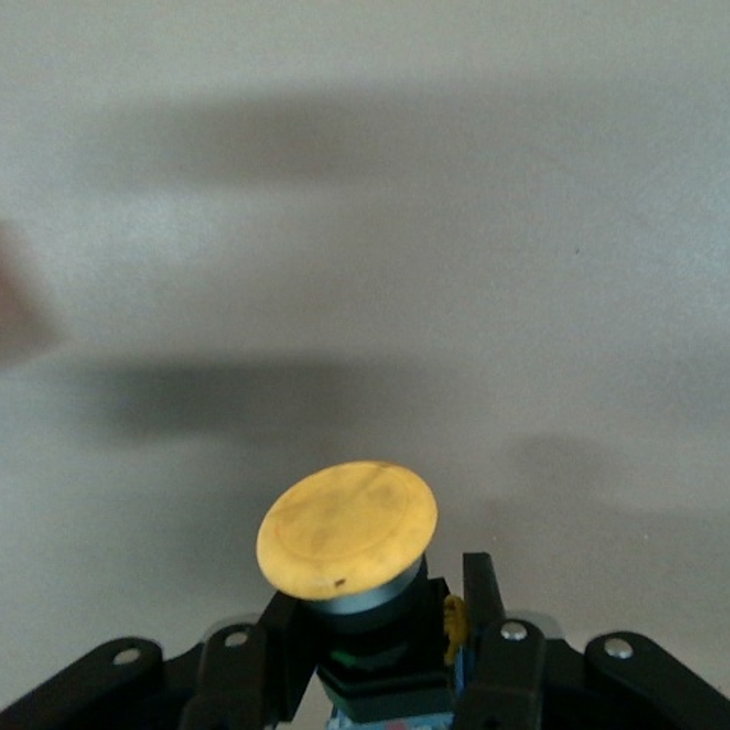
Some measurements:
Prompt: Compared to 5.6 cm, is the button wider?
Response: No

